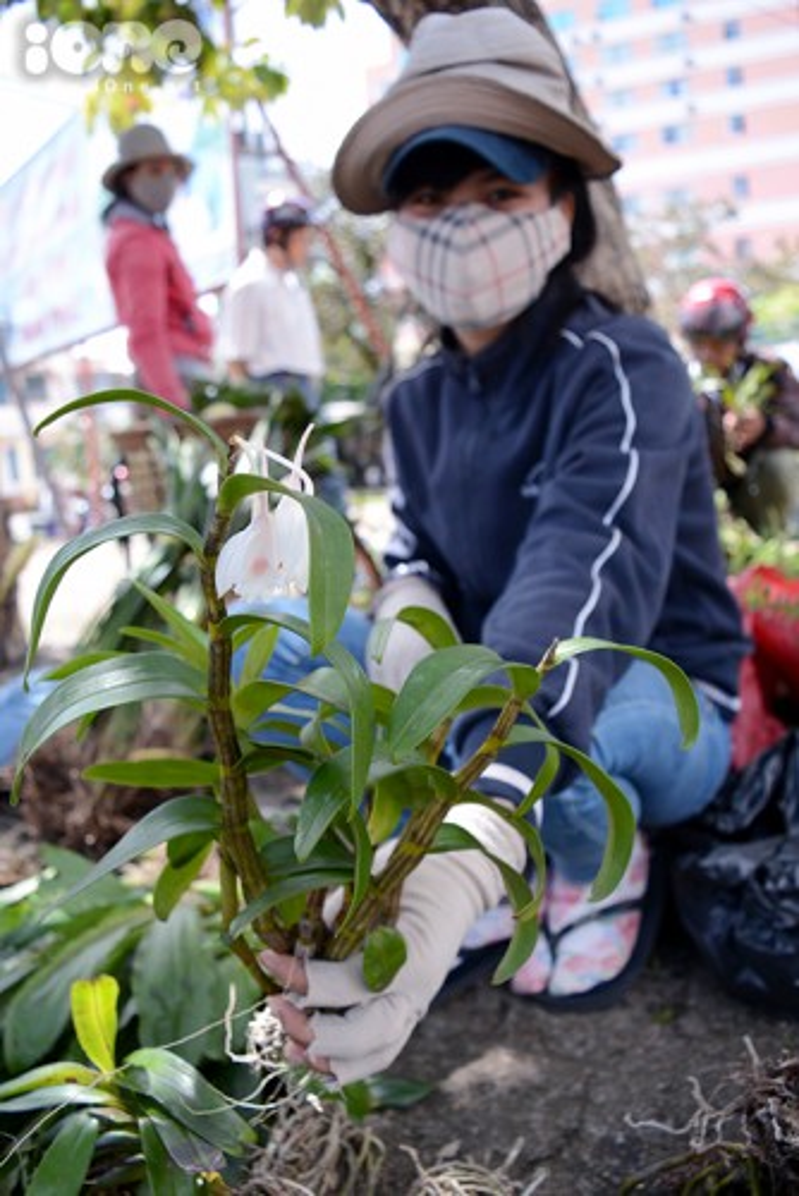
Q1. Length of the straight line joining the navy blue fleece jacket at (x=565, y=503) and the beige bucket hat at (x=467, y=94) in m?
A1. 0.41

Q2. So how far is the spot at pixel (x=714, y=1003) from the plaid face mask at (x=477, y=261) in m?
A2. 0.74

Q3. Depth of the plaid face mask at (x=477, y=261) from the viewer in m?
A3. 1.85

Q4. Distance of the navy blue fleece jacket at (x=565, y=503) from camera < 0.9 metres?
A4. no

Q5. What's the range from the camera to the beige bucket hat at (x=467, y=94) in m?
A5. 1.83

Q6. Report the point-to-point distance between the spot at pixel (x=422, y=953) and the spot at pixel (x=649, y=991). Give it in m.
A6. 0.54

